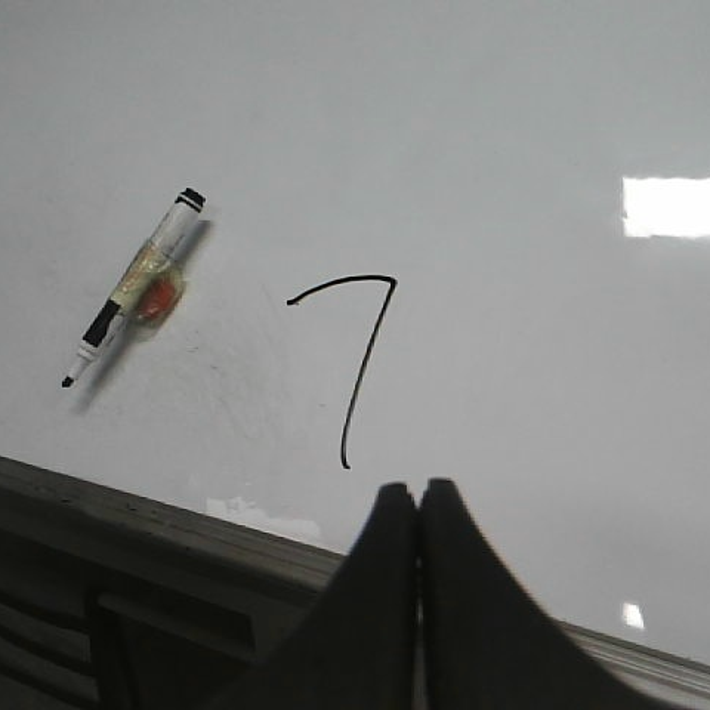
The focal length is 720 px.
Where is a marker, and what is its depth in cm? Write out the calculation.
Position in the image: (153, 259)
Opposite edges: (63, 387), (199, 195)
Apparent size = sqrt((199 - 63)^2 + (387 - 195)^2) = 235 px
True size ≈ 13.7 cm
Depth = focal length * true size / apparent size = 720 * 13.7 / 235 = 42.0 cm
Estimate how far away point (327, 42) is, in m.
0.461
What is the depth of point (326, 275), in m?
0.406
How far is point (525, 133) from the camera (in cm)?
38.8
